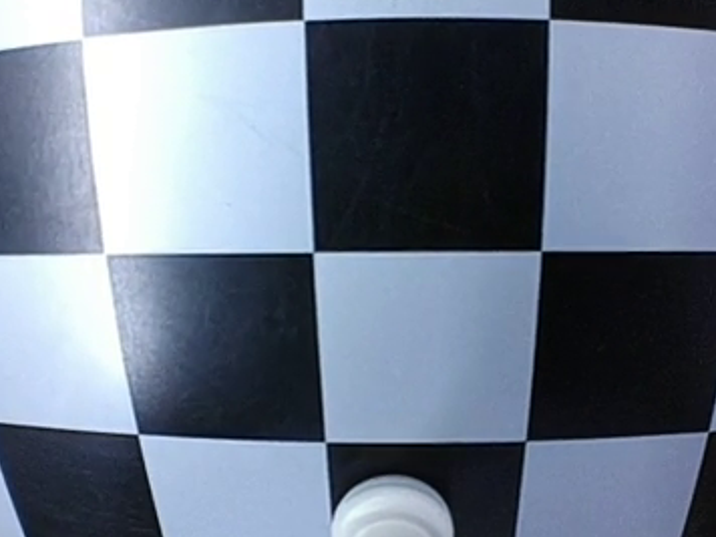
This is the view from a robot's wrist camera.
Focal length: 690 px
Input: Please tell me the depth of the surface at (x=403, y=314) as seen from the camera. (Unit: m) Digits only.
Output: 0.098
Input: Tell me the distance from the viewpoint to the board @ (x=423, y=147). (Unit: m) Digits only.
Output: 0.090
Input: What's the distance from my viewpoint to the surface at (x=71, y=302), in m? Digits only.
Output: 0.101
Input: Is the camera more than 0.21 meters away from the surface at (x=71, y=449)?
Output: no
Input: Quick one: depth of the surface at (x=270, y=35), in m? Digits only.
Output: 0.086
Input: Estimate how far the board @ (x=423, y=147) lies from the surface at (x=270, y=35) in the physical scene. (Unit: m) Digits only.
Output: 0.025
